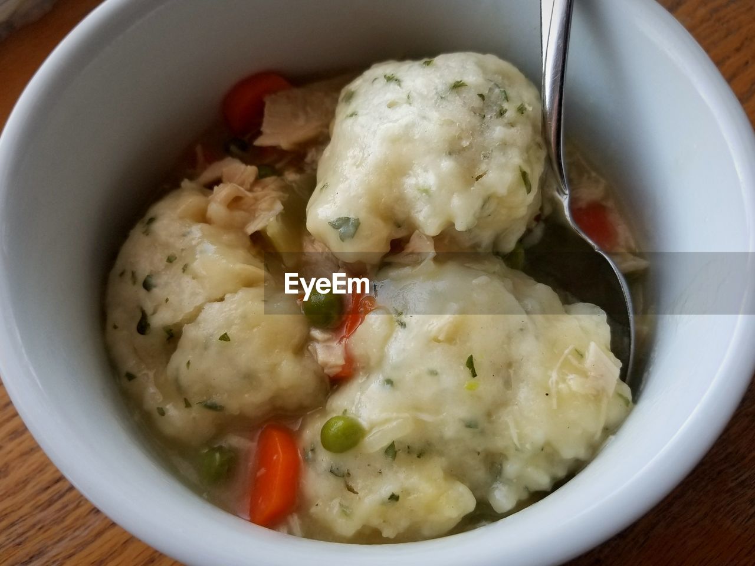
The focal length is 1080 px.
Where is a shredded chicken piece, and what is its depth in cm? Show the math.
Pixel: (301, 113)
Endpoints: (255, 145), (352, 77)
Size in pixels = √((352 − 255)² + (145 − 77)²) = 118 px
True size ≈ 2.7 cm
Distance = focal length × true size / size in pixels = 1080 × 2.7 / 118 = 24.7 cm
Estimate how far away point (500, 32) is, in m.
0.235
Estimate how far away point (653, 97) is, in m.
0.210
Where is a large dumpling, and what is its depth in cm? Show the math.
Pixel: (462, 400)
Endpoints: (304, 506), (598, 309)
Size in pixels = √((598 − 304)² + (506 − 309)²) = 354 px
True size ≈ 6.7 cm
Distance = focal length × true size / size in pixels = 1080 × 6.7 / 354 = 20.4 cm
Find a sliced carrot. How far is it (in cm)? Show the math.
Pixel: (274, 476)
Endpoints: (268, 526), (281, 425)
Size in pixels = √((281 − 268)² + (526 − 425)²) = 102 px
True size ≈ 2.0 cm
Distance = focal length × true size / size in pixels = 1080 × 2.0 / 102 = 21.2 cm
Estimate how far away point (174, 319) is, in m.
0.216
